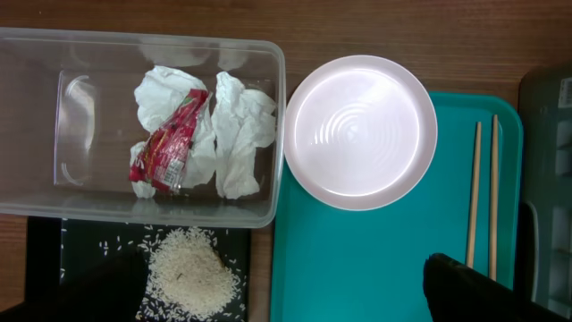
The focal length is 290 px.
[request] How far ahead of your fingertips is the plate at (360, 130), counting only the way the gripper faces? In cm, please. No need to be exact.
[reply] Something like 28 cm.
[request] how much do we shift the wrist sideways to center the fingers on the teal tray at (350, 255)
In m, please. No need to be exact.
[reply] Should be 0.08 m to the right.
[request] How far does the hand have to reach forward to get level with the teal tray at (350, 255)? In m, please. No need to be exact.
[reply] About 0.22 m along the axis.
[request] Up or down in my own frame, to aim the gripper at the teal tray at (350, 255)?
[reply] It's down.
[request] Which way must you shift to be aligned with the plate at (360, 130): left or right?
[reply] Right, judging by the image.
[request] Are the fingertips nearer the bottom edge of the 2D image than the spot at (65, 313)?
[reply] No.
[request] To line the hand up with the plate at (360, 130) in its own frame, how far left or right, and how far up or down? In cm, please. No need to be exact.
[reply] Move 9 cm to the right and 5 cm down.
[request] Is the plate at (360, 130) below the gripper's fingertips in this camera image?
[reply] No.
